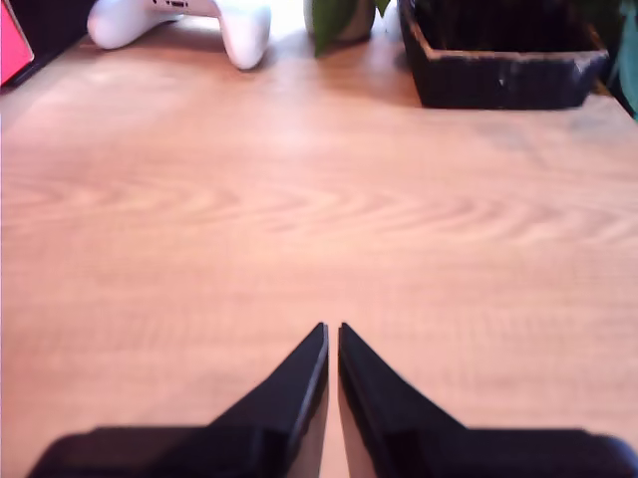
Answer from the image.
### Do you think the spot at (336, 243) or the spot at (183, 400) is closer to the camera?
The spot at (183, 400).

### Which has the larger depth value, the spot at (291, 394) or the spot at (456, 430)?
The spot at (291, 394).

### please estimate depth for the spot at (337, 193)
25.9 centimetres.

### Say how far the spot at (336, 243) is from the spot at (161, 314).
8.9 centimetres.

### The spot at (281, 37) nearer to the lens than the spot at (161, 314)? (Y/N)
N.

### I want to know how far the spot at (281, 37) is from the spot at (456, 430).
41.6 centimetres.

